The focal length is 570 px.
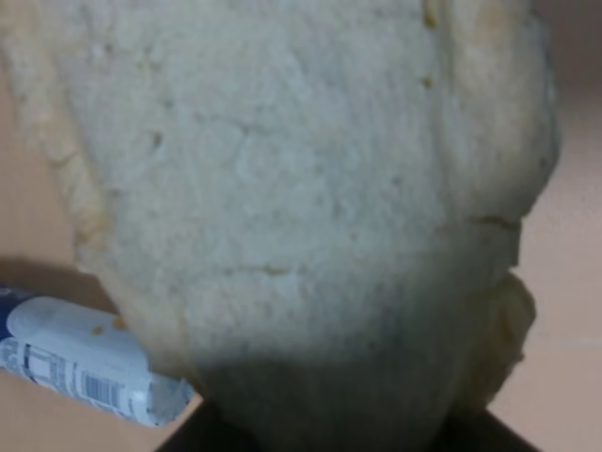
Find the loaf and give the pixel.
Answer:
(301, 188)

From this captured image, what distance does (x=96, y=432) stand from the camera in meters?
0.38

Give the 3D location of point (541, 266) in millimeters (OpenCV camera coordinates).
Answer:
(112, 20, 269)

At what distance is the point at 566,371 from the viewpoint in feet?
0.89

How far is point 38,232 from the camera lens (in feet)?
1.31

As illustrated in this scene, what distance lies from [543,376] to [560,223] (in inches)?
2.97

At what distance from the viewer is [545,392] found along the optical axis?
0.914 feet

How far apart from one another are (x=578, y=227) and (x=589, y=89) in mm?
59

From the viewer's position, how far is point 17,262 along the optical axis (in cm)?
40.8

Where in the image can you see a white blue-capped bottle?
(86, 362)

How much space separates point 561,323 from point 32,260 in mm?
335

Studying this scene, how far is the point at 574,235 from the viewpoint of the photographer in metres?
0.26

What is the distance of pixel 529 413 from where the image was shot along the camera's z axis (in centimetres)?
28.3

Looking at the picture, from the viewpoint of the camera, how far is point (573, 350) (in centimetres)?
26.9

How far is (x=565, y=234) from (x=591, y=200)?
0.75 inches

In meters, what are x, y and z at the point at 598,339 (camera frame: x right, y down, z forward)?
(0.135, 0.052, 0.261)
